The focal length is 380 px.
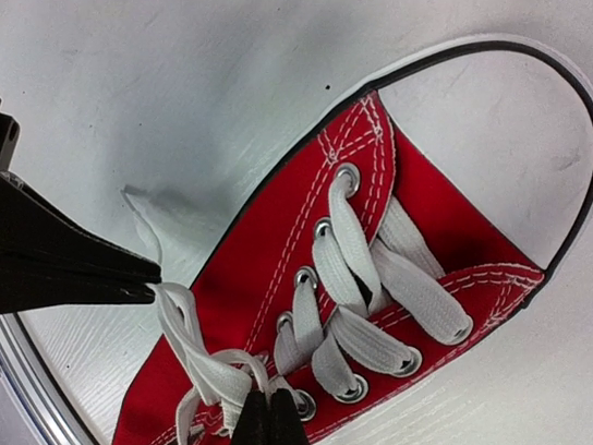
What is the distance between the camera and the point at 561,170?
7.4 centimetres

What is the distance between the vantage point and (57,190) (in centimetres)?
20.7

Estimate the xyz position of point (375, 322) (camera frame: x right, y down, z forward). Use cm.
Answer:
(2.0, 2.5, 9.3)

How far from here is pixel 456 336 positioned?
89 millimetres

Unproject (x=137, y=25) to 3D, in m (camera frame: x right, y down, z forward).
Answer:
(-0.083, -0.104, 0.168)

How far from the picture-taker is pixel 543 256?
8.1 centimetres

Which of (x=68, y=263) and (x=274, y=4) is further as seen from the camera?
(x=274, y=4)

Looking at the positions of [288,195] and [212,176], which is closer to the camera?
[288,195]

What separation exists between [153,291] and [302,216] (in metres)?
0.06

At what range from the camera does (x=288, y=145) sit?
5.77 inches

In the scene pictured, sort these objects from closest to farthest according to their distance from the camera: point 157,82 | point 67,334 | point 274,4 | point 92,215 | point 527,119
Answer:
point 527,119 < point 274,4 < point 157,82 < point 92,215 < point 67,334

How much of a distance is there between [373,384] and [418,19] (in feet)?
0.41

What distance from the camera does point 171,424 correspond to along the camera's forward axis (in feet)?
0.45

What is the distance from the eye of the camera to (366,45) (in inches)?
5.12

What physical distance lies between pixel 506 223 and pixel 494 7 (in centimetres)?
8.7

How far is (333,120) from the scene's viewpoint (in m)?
0.11

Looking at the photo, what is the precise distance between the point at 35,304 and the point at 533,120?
0.474 feet

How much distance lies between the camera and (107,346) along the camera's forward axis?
207 millimetres

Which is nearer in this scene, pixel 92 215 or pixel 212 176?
pixel 212 176

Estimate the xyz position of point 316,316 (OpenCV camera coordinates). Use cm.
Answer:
(0.6, 2.7, 10.5)

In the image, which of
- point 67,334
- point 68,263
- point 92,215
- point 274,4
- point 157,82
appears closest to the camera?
point 68,263

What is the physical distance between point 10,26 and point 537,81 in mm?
355

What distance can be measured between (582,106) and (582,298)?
0.08 metres
